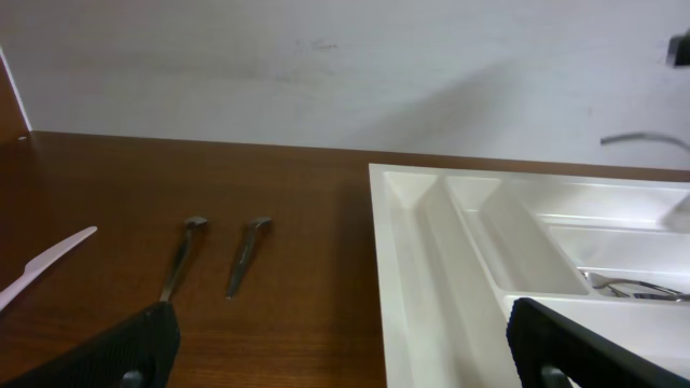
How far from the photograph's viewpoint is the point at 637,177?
0.608m

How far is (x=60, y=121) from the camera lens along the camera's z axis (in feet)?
1.967

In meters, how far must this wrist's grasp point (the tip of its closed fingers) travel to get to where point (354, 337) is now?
0.215

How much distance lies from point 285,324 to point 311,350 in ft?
0.111

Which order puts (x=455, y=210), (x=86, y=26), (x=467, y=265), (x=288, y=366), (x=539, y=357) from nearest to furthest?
1. (x=539, y=357)
2. (x=288, y=366)
3. (x=467, y=265)
4. (x=455, y=210)
5. (x=86, y=26)

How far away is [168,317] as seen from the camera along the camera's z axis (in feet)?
0.300

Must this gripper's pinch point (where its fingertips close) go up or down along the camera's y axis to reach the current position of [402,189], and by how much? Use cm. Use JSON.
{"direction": "up", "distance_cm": 4.1}

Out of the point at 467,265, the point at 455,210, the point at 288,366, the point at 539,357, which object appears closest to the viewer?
the point at 539,357

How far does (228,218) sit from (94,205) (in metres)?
0.170

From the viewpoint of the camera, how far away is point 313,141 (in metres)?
0.622

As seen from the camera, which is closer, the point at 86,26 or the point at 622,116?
the point at 86,26

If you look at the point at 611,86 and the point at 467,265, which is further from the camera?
the point at 611,86

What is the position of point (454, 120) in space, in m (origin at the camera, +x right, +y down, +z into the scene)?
(0.186, -0.129, 0.603)

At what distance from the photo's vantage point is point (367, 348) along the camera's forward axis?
28.4cm

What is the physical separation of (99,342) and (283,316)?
0.818 feet

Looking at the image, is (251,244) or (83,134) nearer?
(251,244)

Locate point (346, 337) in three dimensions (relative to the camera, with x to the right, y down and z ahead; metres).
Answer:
(0.000, 0.119, 0.291)

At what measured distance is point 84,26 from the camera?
0.531 m

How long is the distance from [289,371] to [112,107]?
1.831ft

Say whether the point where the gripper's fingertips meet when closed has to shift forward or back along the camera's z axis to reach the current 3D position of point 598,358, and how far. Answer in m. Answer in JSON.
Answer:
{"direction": "back", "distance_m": 0.032}

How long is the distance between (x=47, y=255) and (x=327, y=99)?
0.421 metres

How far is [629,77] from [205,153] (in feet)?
2.319

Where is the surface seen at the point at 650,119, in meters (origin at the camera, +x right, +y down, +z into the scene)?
(0.526, -0.132, 0.600)

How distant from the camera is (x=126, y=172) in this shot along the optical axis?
0.504 meters

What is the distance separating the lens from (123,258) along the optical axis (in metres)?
0.355

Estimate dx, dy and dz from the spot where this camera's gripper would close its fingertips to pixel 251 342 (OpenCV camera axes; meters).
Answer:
(-0.076, 0.085, 0.186)

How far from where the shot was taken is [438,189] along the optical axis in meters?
0.444
